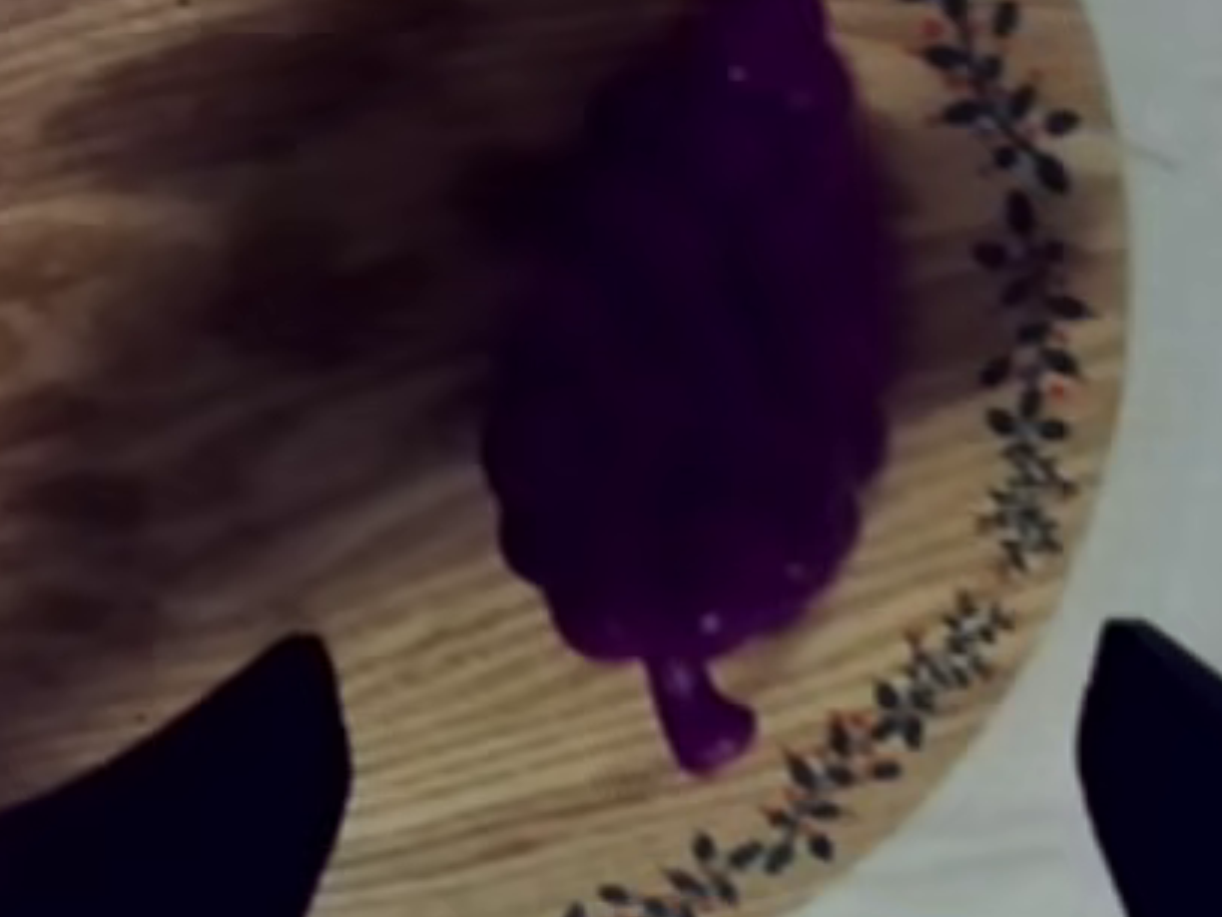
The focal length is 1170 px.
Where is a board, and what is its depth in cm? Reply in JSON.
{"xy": [115, 292], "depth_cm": 17.7}
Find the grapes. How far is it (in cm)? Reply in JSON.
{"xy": [696, 382], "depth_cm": 16.5}
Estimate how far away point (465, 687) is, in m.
0.215
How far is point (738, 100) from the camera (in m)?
0.163
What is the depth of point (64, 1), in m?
0.158
